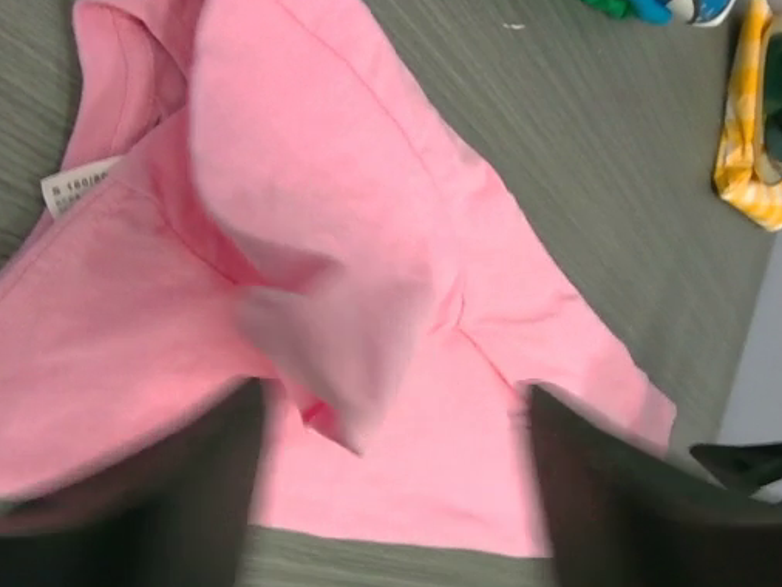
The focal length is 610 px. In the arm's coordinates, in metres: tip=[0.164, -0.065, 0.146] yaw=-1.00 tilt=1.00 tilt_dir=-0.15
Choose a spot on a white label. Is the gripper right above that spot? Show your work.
White label: at (62, 187)
Going straight down, the gripper lands at: (156, 314)
Gap right in the image ≈ -0.031 m
Gap up in the image ≈ 0.048 m
Image right, in the arm's axes = (cos(yaw), sin(yaw)) = (cos(-1.00), sin(-1.00)) = (0.540, -0.841)
Image up, in the arm's axes = (-sin(yaw), cos(yaw)) = (0.841, 0.540)
Move = gap right × image right + gap up × image up = -0.031 × (0.540, -0.841) + 0.048 × (0.841, 0.540) = (0.024, 0.052) m
New position = tip + move = (0.164, -0.065) + (0.024, 0.052) = (0.188, -0.013) m
Distance to move = √(0.024² + 0.052²) = 0.057 m
Lined up (within 0.02 m)? 0.057 ≥ 0.02, so no
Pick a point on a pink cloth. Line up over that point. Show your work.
Pink cloth: at (292, 226)
Going straight down, the gripper lands at: (156, 314)
Gap right in the image ≈ 0.043 m
Gap up in the image ≈ 0.034 m
Image right, in the arm's axes = (cos(yaw), sin(yaw)) = (cos(-1.00), sin(-1.00)) = (0.540, -0.841)
Image up, in the arm's axes = (-sin(yaw), cos(yaw)) = (0.841, 0.540)
Move = gap right × image right + gap up × image up = 0.043 × (0.540, -0.841) + 0.034 × (0.841, 0.540) = (0.052, -0.018) m
New position = tip + move = (0.164, -0.065) + (0.052, -0.018) = (0.216, -0.083) m
Distance to move = √(0.052² + (-0.018)²) = 0.055 m
Lined up already (within 0.02 m)? 0.055 ≥ 0.02, so no
